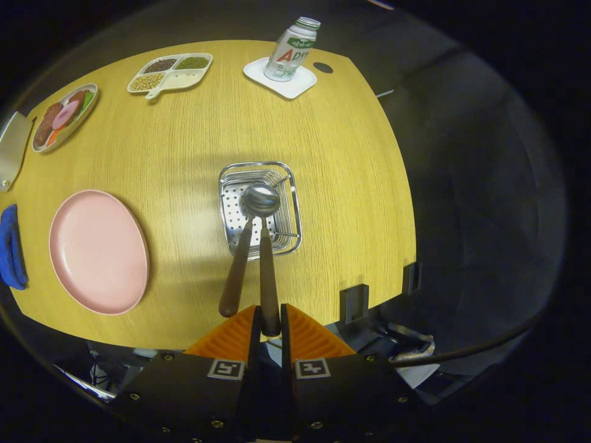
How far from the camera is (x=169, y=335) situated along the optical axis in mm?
224

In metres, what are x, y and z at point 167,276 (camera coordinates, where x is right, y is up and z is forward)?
(-0.182, -0.090, 0.239)

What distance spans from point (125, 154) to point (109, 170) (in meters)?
0.042

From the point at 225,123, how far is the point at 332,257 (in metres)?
0.322

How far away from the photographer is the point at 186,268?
0.824ft

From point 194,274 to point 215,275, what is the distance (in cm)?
3.1

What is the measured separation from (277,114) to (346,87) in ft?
0.871

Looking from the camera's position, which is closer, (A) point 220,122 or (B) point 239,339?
(B) point 239,339

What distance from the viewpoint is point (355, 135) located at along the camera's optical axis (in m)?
0.394

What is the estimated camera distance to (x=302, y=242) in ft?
1.056

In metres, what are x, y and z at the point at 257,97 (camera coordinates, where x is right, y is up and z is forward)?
(-0.066, 0.278, 0.317)

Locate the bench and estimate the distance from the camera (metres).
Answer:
[196, 154], 0.270 metres

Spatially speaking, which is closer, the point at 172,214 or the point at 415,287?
the point at 172,214

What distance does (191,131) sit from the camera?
0.880 feet

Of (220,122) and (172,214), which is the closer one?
(172,214)

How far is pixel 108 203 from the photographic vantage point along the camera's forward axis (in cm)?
19.6

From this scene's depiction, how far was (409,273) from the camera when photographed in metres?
0.402

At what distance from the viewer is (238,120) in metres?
0.300
